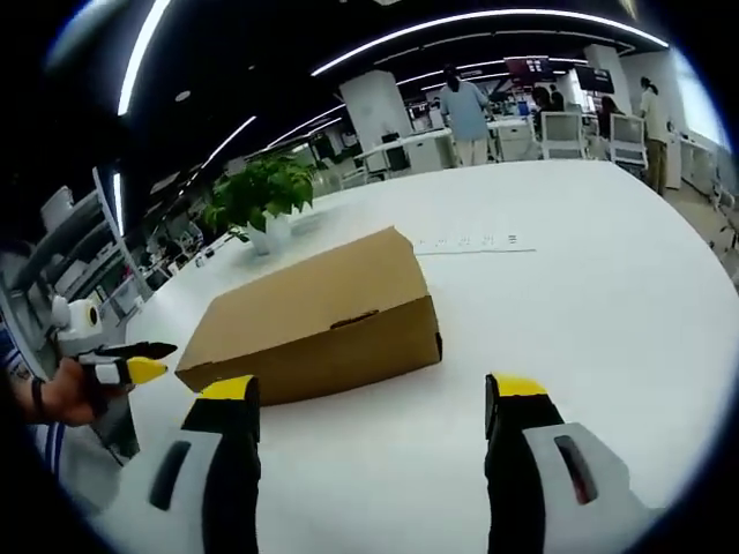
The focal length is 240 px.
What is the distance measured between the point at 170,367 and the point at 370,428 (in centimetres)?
48.2

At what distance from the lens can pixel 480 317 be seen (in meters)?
0.254

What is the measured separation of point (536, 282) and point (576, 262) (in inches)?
3.26

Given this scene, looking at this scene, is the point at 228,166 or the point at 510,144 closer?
the point at 510,144

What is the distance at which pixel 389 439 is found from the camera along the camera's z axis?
17.6 centimetres

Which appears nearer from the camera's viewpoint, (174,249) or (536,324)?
(536,324)

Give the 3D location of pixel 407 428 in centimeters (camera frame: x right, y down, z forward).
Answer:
(3.2, 13.6, 18.0)

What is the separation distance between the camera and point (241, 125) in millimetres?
3962

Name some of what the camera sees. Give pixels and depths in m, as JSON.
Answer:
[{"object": "plant", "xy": [260, 199], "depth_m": 0.601}]

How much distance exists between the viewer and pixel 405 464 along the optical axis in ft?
0.495

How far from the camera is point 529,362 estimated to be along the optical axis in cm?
18.4

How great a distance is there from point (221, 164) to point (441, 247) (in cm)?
609.6

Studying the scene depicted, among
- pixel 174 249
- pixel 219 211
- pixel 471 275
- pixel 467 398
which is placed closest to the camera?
pixel 467 398

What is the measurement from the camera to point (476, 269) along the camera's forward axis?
326 millimetres

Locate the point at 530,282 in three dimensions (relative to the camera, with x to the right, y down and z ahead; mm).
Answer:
(205, 12, 265)

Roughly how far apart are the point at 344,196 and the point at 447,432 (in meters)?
0.976

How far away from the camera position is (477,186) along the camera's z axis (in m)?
0.610

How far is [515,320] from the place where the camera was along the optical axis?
0.231 m
